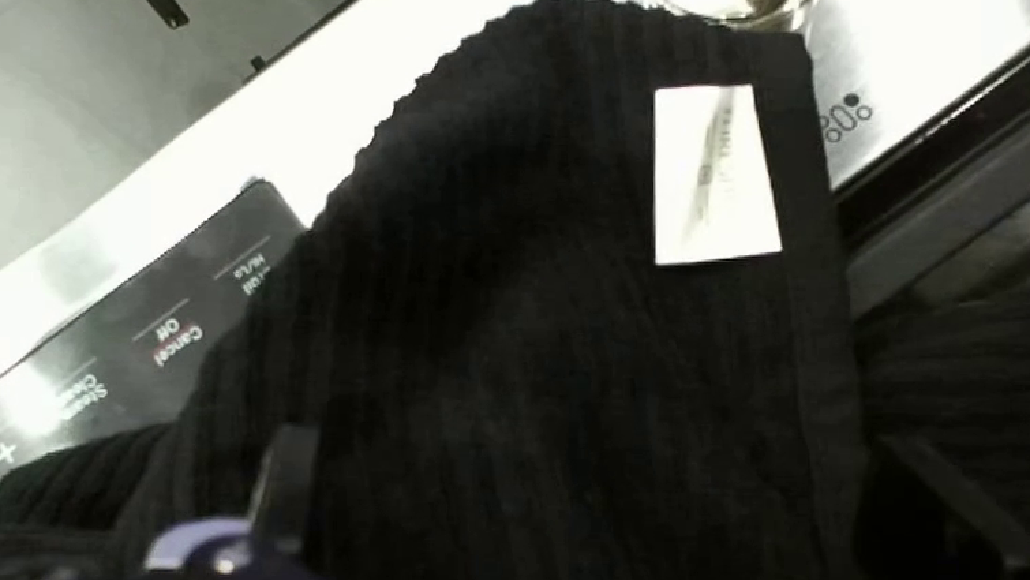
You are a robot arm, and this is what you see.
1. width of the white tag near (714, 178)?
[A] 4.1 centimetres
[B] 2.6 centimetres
B
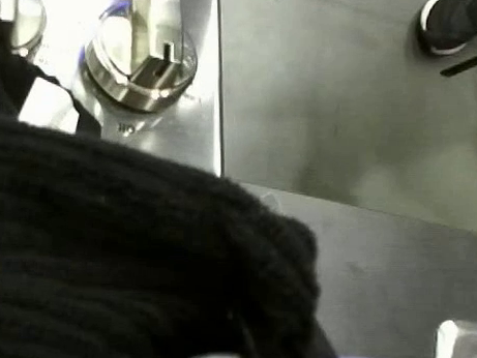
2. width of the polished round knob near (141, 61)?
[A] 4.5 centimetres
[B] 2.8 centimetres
A
